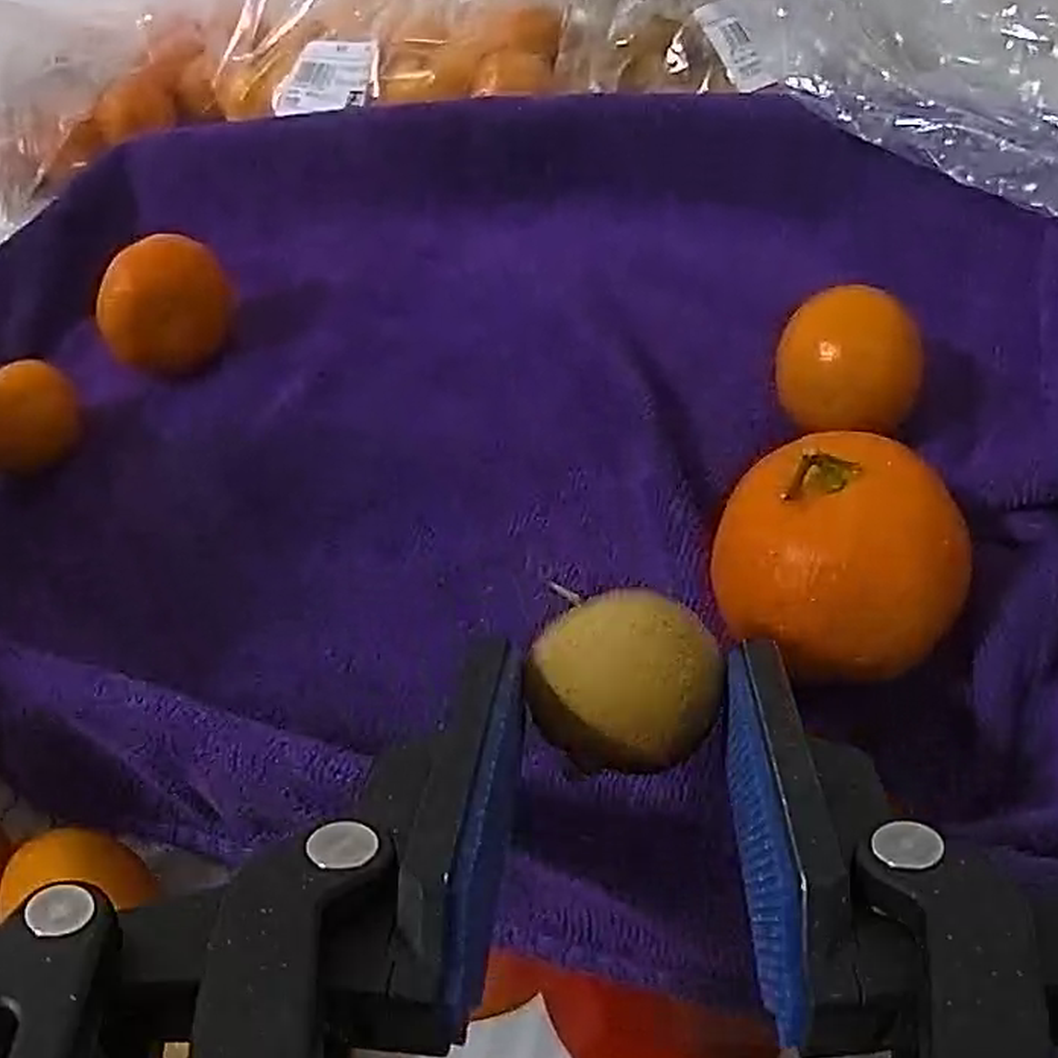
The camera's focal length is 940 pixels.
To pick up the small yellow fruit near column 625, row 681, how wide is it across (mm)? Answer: 24 mm
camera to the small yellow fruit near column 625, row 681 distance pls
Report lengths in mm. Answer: 107 mm
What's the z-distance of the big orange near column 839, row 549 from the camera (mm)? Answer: 138 mm
